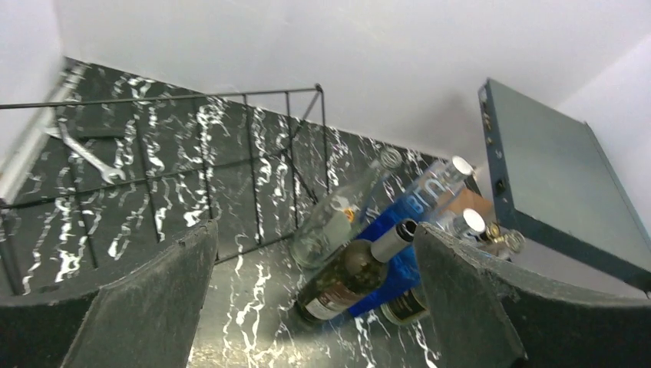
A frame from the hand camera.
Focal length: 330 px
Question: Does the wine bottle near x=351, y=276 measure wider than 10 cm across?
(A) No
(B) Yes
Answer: A

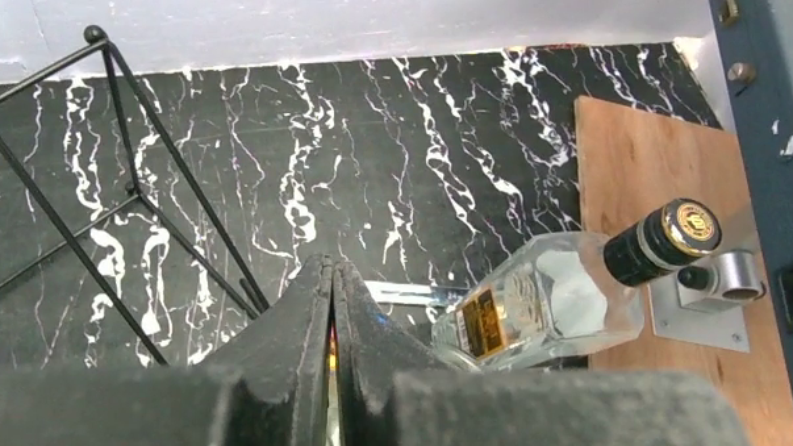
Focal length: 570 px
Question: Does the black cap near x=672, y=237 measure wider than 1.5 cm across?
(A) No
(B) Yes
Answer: B

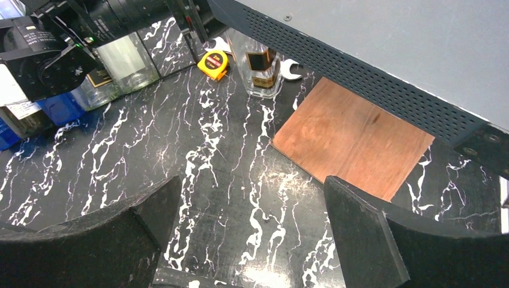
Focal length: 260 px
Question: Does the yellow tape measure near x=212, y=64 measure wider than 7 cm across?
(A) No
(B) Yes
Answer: A

